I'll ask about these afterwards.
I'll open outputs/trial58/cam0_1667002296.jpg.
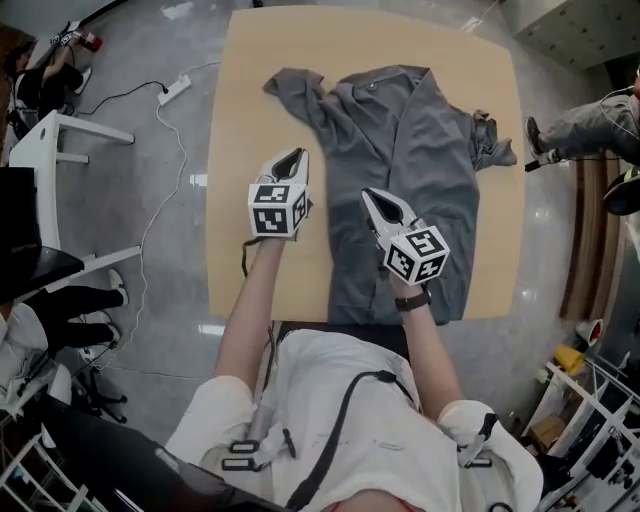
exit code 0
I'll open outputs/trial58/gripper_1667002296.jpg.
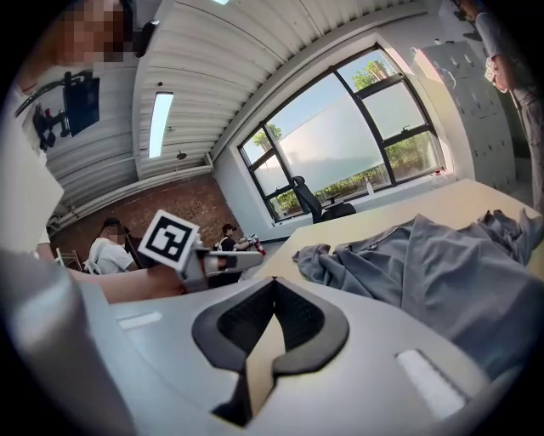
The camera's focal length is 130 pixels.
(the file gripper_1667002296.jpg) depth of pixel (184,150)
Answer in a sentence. Its depth is about 2.29 meters.
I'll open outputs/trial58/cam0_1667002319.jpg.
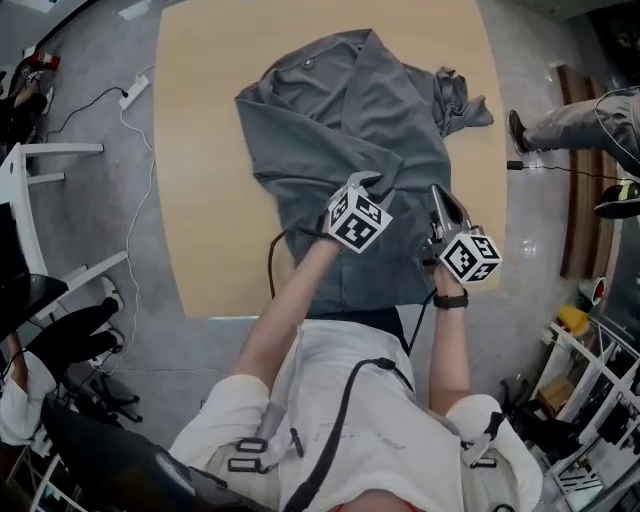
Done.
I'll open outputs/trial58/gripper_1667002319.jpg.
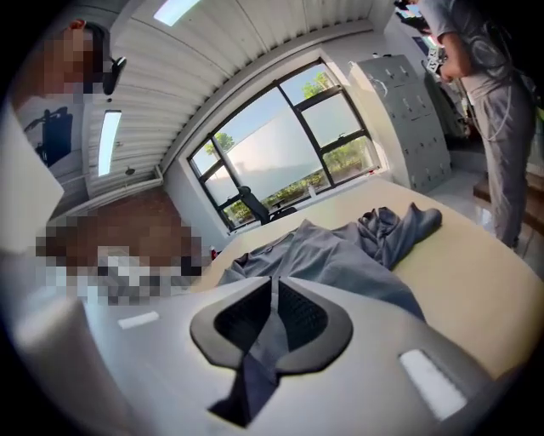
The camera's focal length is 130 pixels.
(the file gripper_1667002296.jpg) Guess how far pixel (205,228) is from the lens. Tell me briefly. Depth: 2.91 meters.
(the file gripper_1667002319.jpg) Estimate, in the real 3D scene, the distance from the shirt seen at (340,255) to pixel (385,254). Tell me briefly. About 0.09 meters apart.
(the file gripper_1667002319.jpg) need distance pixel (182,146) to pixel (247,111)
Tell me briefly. Around 1.55 meters, point to point.
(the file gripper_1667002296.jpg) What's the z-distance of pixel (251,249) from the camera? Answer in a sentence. It's roughly 3.21 meters from the lens.
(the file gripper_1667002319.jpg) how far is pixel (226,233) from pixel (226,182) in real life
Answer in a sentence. I get 1.20 meters.
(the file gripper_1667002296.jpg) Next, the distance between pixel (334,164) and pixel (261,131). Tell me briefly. Best guess: 1.67 meters.
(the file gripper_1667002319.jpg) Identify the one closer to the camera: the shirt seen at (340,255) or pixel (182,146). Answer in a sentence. Pretty sure it's the shirt seen at (340,255).
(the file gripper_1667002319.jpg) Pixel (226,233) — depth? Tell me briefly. About 2.94 meters from the camera.
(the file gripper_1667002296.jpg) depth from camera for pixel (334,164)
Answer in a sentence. The camera is 1.98 meters from pixel (334,164).
